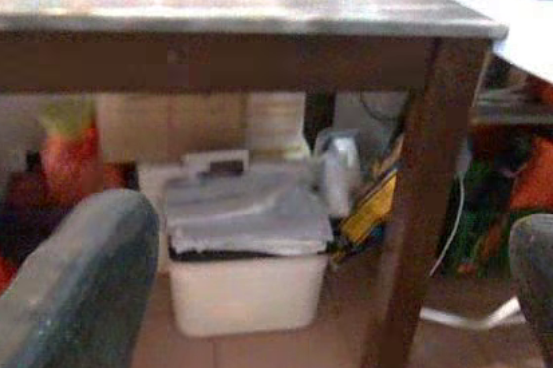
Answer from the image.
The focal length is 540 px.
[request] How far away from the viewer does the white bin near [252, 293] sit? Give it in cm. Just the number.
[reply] 102.8
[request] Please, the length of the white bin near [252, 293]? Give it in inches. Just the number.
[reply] 11.2
